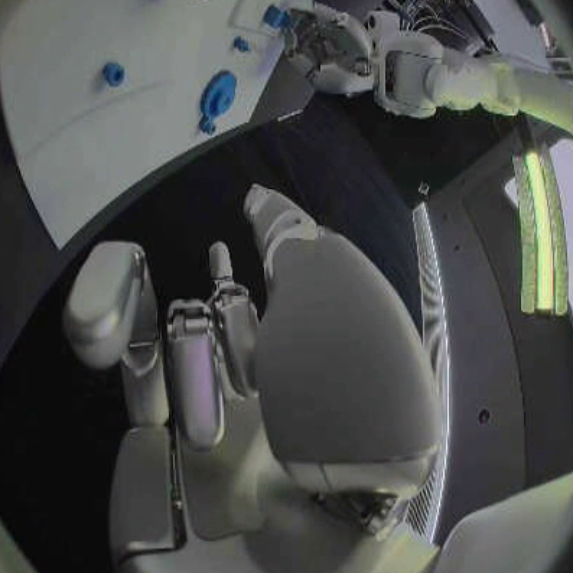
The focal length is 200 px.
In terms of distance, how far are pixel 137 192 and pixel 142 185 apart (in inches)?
0.42

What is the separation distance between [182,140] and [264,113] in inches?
10.60

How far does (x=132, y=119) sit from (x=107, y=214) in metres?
0.106

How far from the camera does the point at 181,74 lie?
13.7 centimetres

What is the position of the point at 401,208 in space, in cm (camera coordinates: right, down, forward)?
(137.9, -73.0, 201.9)

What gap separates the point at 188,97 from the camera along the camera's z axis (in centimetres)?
17.1

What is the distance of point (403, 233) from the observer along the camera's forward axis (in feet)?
5.965

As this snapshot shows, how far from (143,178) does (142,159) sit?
0.030 meters

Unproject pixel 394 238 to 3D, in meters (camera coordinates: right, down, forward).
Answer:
(0.984, -0.340, 1.596)

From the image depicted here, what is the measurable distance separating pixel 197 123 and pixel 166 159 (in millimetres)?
61

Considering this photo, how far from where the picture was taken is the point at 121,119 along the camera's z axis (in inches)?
4.41

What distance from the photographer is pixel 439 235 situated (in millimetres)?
1753

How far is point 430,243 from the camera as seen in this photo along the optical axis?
6.077 feet

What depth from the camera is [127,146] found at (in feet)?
0.460

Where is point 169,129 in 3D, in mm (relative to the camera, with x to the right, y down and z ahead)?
(-143, -156, 183)

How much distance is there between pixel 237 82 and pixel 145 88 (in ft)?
0.541

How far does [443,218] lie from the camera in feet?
5.709

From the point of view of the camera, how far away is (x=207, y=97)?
191 millimetres
